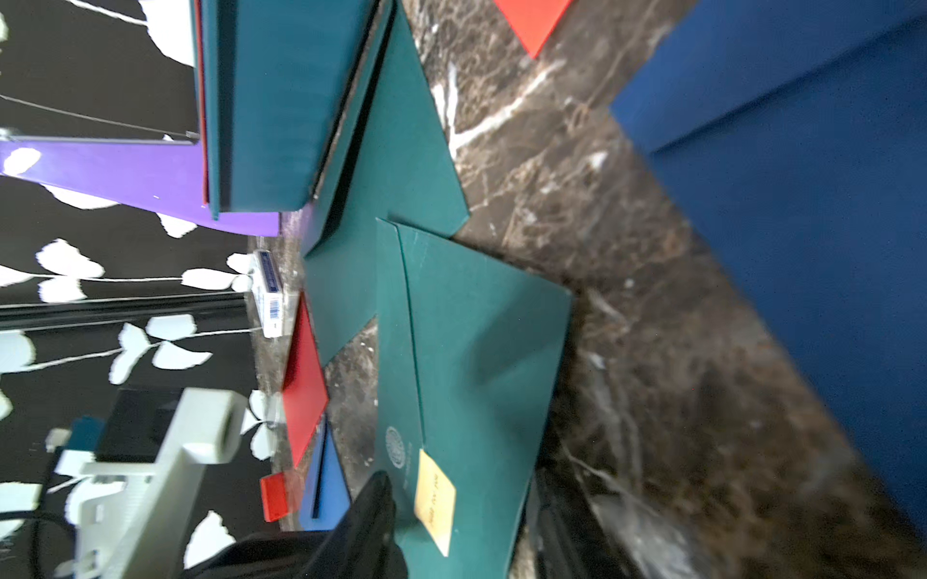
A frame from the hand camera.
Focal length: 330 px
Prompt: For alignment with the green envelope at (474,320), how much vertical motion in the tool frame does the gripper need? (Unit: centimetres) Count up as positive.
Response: 3.1

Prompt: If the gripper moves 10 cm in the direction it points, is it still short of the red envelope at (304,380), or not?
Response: Yes

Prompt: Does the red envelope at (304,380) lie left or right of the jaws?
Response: left

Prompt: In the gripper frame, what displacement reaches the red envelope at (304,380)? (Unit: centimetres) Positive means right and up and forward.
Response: [-16.2, -13.3, 20.0]

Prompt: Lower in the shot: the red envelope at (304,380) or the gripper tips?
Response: The gripper tips

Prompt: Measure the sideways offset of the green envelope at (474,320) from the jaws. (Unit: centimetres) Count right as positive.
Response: 0.5

